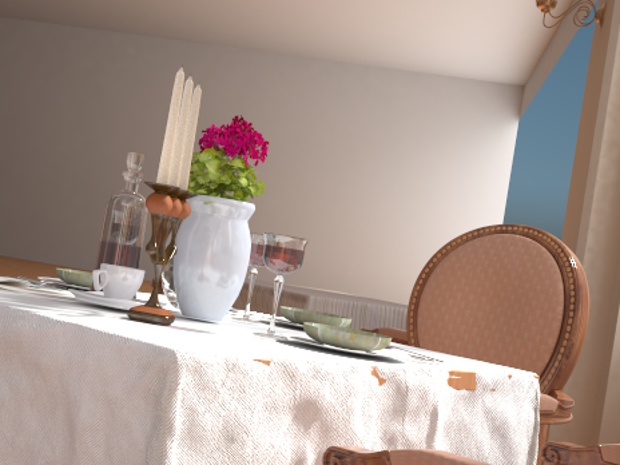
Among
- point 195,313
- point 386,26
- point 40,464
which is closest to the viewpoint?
point 40,464

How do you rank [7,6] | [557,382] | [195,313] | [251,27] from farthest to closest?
1. [7,6]
2. [251,27]
3. [557,382]
4. [195,313]

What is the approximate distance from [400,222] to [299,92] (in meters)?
2.64

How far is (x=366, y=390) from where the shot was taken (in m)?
1.46

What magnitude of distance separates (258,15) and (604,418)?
41.6ft

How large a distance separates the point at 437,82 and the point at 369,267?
314 centimetres

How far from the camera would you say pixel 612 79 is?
15.0ft

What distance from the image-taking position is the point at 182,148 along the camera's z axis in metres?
1.51

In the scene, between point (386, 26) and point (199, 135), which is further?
point (199, 135)

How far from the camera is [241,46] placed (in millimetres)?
19090

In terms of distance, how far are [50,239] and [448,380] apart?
727 inches

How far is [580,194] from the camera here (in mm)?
4719

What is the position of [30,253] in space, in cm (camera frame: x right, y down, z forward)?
(-468, 35, 1954)

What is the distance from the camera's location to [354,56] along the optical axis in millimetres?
18536

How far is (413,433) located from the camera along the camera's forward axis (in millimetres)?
1544

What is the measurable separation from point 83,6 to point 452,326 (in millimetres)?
15989

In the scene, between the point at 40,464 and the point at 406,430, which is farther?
the point at 406,430

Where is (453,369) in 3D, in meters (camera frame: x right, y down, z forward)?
(0.19, 0.18, 1.62)

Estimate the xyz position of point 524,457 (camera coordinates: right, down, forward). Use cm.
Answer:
(31, 33, 178)

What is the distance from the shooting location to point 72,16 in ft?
61.2

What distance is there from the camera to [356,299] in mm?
4057

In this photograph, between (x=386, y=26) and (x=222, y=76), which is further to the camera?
(x=222, y=76)

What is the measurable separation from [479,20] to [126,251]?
13.5 m
